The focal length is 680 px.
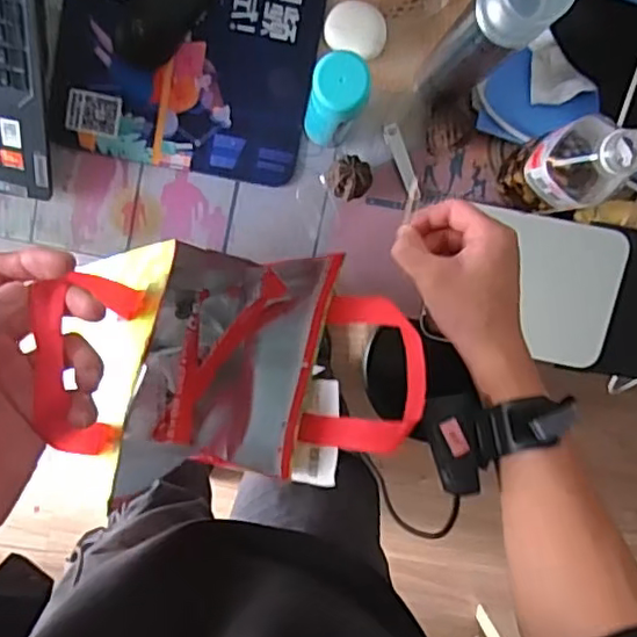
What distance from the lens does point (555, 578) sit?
425 millimetres

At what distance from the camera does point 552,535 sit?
43.5cm

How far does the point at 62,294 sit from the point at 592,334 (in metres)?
0.56

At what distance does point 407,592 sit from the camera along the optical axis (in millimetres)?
1533

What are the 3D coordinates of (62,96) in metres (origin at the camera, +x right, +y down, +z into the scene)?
(-0.249, -0.215, 0.666)

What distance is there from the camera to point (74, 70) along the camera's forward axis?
2.179 feet

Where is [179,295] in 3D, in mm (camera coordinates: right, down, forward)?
(-162, -27, 793)

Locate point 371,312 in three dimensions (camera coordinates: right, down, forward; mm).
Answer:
(41, -4, 520)

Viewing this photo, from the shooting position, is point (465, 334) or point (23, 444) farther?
point (465, 334)

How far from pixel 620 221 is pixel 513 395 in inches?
12.77

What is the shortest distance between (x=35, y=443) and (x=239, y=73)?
0.45m

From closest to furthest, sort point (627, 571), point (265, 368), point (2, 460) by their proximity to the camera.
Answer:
point (2, 460), point (627, 571), point (265, 368)

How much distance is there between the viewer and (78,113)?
667 mm

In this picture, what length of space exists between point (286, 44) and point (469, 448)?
1.437 feet

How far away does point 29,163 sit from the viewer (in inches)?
24.93

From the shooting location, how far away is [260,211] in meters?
0.69

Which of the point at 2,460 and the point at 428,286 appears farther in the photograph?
the point at 428,286

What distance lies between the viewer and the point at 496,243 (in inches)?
19.21

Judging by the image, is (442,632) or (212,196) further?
(442,632)

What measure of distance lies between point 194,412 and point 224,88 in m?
0.33

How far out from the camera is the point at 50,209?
0.68 m

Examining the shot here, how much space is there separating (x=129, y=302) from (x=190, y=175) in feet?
0.80

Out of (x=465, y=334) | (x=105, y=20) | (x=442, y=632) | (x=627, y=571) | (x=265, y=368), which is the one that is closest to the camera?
(x=627, y=571)
